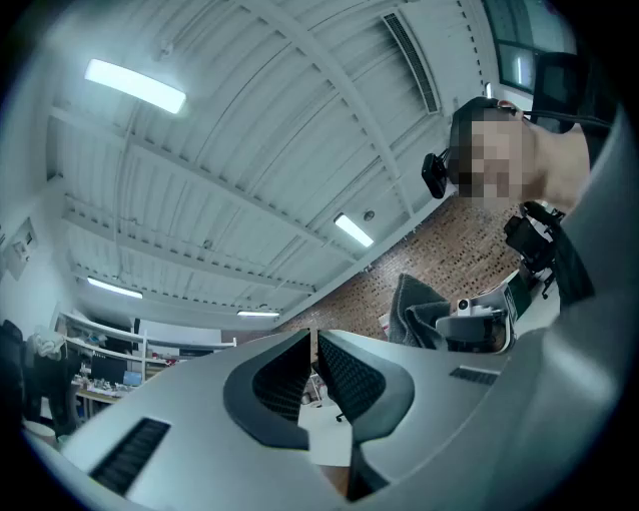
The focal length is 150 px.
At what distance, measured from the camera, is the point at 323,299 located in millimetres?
3984

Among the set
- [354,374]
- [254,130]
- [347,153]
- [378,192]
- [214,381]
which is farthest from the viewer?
[378,192]

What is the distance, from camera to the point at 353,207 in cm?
256.9

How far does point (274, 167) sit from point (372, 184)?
153.1 cm

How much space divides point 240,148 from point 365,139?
1570 mm

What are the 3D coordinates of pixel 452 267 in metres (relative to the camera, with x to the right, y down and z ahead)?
(2.549, 0.221, 2.360)

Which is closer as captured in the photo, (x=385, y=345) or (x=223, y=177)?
(x=385, y=345)

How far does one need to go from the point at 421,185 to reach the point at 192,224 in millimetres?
4138

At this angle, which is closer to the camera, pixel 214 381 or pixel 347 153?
pixel 214 381

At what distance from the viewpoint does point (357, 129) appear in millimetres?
1563

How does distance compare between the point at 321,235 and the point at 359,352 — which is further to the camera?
the point at 321,235

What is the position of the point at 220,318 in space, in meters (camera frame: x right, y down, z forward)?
(-2.814, 1.792, 3.690)

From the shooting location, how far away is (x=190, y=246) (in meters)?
2.183

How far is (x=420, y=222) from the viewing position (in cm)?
295.1

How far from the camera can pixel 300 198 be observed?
2.164 metres

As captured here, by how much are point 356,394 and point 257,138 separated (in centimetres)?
206.7

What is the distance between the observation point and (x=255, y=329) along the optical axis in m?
4.366

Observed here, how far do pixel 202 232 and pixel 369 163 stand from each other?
111.09 inches

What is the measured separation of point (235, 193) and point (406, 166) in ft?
8.861

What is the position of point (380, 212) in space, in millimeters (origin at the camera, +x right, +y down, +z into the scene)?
(1172, -826, 2756)

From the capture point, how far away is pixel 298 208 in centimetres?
228.5

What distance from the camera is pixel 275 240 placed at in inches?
102.08

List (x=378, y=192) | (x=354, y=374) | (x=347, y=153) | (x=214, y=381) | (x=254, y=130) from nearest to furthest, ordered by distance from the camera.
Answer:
(x=214, y=381)
(x=354, y=374)
(x=254, y=130)
(x=347, y=153)
(x=378, y=192)
